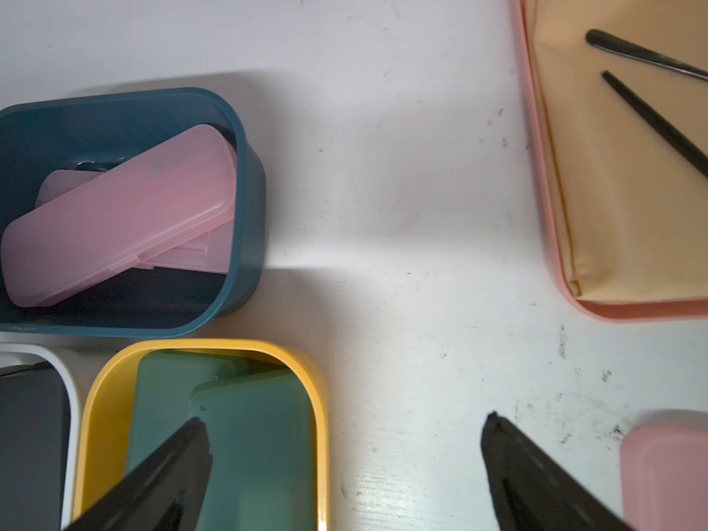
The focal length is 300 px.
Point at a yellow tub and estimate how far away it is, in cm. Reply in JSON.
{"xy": [105, 423], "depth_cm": 20.0}
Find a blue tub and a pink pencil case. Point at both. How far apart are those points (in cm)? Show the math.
Blue tub: pixel (35, 139), depth ≈ 25.8 cm
Pink pencil case: pixel (76, 240), depth ≈ 24.3 cm
Offset across the image ≈ 9.7 cm
Depth offset = 25.8 - 24.3 = 1.5 cm
Distance = sqrt(offset across the image^2 + depth offset^2) = sqrt(9.7^2 + 1.5^2) = 9.8 cm
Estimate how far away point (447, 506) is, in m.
0.21
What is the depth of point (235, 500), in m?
0.16
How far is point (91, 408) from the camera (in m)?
0.19
